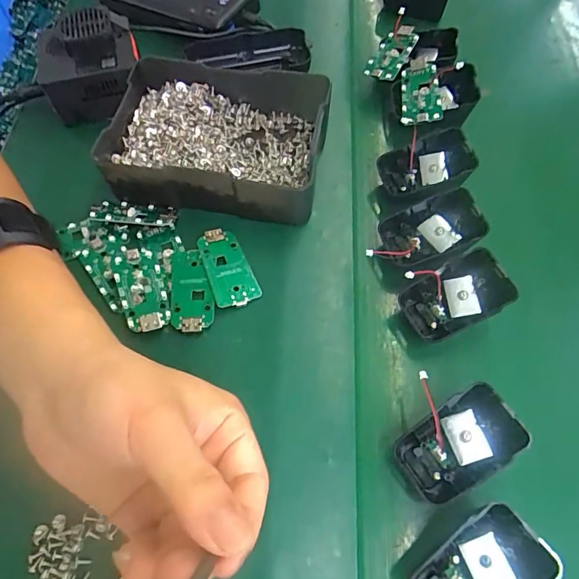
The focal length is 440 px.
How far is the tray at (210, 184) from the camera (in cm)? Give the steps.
Edge pixels: (100, 133), (317, 163)
True size: about 17.3 cm
Size in pixels = sqrt((317 - 100)^2 + (163 - 133)^2) = 219 px
Distance = focal length * true size / size in pixels = 440 * 17.3 / 219 = 34.8 cm
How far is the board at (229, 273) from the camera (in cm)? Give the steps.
Edge pixels: (206, 231), (243, 306)
True size: about 6.1 cm
Size in pixels = sqrt((243 - 206)^2 + (306 - 231)^2) = 84 px
Distance = focal length * true size / size in pixels = 440 * 6.1 / 84 = 32.0 cm
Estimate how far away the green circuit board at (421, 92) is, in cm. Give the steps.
Edge pixels: (417, 58), (417, 125)
True size: about 5.8 cm
Size in pixels = 125 - 58 = 67 px
Distance = focal length * true size / size in pixels = 440 * 5.8 / 67 = 38.1 cm
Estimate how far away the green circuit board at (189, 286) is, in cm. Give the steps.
Edge pixels: (192, 249), (192, 333)
True size: about 5.9 cm
Size in pixels = 333 - 249 = 84 px
Distance = focal length * true size / size in pixels = 440 * 5.9 / 84 = 30.9 cm
